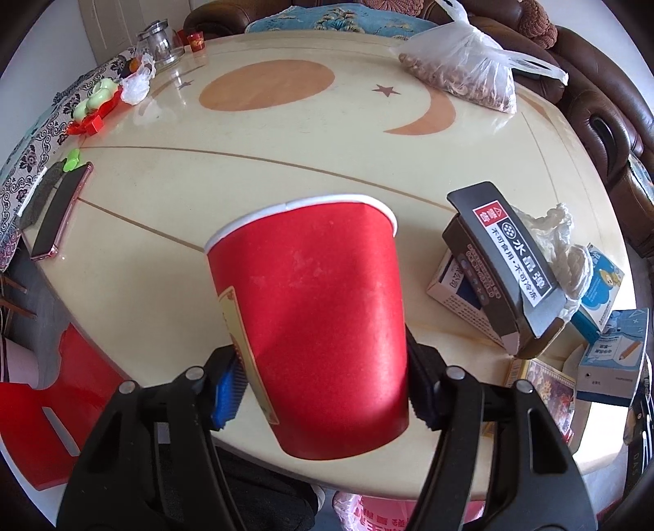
Q: Compute the depth difference, pixel (264, 57) minus pixel (325, 346).
(a) 180 millimetres
(b) 427 millimetres
(c) 277 millimetres
A: c
Q: Pixel (319, 108) is how far from the camera?
(a) 522 millimetres
(b) 253 millimetres
A: b
Q: Please report the distance between the lens and pixel (454, 319).
(a) 73 millimetres
(b) 152 millimetres
A: b
Q: I'd like the distance from the camera to pixel (200, 378).
(a) 71 millimetres
(b) 133 millimetres
A: a
Q: Give me the range from the camera to pixel (334, 142).
(a) 110 millimetres
(b) 223 millimetres
(c) 453 millimetres
A: b
Q: Along the viewing direction, how far away is pixel (399, 89)?
(a) 281 millimetres
(b) 545 millimetres
A: a
